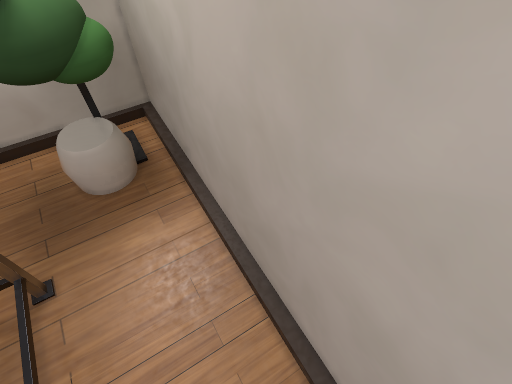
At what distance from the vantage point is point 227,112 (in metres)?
1.01

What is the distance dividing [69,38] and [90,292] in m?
1.21

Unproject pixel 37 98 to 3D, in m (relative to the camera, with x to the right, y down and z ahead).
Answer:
(-1.477, -0.632, 1.990)

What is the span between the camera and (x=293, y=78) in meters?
0.61

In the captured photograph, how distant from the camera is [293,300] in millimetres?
1253

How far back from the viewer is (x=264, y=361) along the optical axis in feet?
4.37

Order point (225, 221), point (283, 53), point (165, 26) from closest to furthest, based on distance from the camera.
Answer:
point (283, 53), point (165, 26), point (225, 221)

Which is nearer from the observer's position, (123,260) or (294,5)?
(294,5)

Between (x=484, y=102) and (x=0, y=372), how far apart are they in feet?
6.29

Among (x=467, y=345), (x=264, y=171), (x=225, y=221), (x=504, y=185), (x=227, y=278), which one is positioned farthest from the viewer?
(x=225, y=221)

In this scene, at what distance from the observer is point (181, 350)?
135.8cm

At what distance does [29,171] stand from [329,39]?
232.5cm

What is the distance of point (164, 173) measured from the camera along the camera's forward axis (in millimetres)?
2048

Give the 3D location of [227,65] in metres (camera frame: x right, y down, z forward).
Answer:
(-0.083, -0.368, 0.856)

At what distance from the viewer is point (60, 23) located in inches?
47.58

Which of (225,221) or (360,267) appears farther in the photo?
(225,221)

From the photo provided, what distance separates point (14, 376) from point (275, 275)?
1.23 m

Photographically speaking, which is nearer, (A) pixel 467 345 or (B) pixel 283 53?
(A) pixel 467 345

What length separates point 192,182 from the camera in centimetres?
187.9

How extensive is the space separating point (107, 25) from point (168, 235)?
4.688 feet

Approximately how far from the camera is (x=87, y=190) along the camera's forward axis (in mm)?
1895

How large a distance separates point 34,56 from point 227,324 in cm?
143.0

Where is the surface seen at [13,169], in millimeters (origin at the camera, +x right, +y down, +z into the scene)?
(-1705, -158, 2070)
